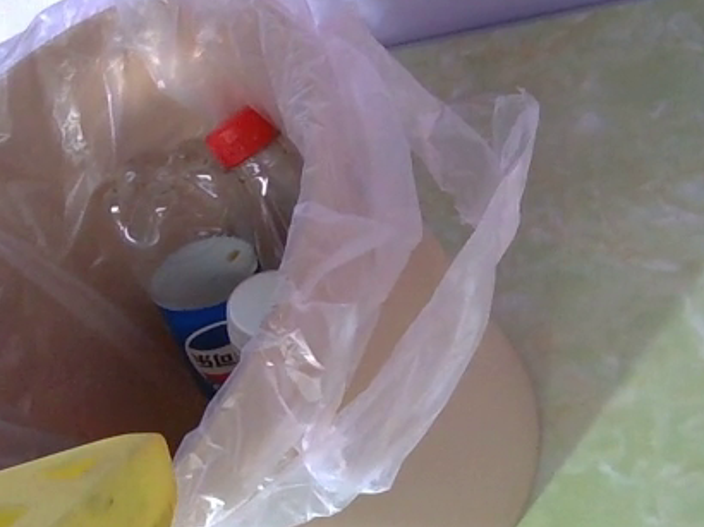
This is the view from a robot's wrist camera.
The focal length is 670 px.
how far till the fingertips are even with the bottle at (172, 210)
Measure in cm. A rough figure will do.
21
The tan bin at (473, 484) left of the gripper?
No
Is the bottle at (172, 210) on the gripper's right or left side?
left
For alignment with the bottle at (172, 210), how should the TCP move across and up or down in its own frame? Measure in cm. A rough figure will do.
12 left, 6 down
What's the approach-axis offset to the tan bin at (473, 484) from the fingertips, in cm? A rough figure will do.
16
